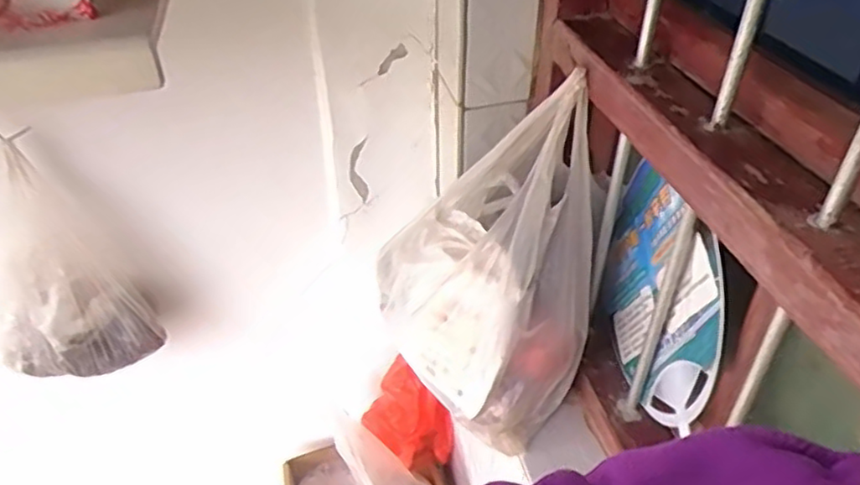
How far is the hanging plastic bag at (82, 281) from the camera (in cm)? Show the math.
Edge pixels: (11, 136), (12, 369)
Physical span ~ 30.4 cm
Span in the image = sqrt((12 - 11)**2 + (369 - 136)**2) = 233 px
Focal length ~ 670 px
Distance from the camera = focal length * physical span / span in the image = 670 * 30.4 / 233 = 87.4 cm
